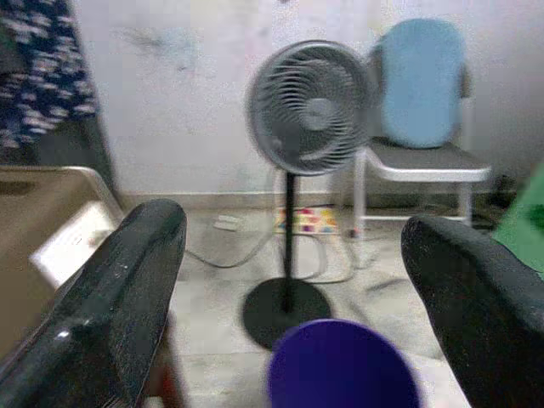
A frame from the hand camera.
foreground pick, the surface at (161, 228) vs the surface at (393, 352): The surface at (161, 228).
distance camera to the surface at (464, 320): 7.2 centimetres.
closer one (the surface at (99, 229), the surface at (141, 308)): The surface at (141, 308).
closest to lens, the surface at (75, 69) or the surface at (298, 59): The surface at (298, 59).
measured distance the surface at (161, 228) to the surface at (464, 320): 6.9 centimetres.
